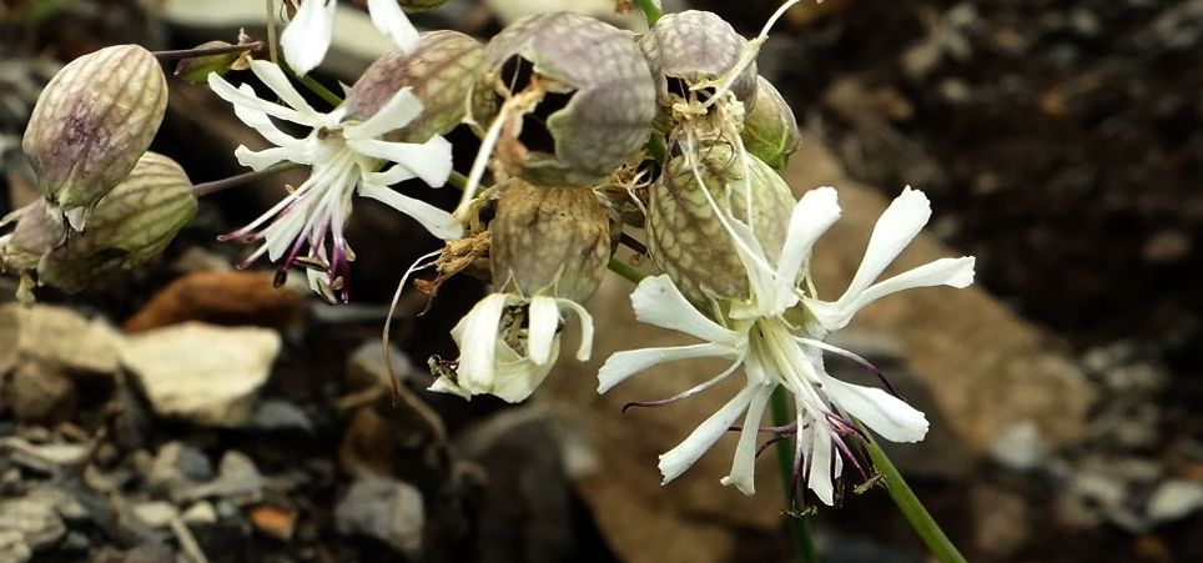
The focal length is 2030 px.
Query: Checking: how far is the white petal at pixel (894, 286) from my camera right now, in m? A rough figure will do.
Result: The camera is 0.13 m from the white petal at pixel (894, 286).
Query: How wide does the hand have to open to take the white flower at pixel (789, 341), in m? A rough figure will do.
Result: Something like 0.02 m.
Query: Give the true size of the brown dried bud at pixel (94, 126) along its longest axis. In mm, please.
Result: 12 mm.
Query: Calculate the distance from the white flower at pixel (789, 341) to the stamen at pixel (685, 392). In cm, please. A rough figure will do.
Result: About 1 cm.
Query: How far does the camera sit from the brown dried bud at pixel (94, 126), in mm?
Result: Its depth is about 127 mm.
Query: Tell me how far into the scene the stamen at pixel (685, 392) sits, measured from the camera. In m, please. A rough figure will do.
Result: Estimated at 0.12 m.
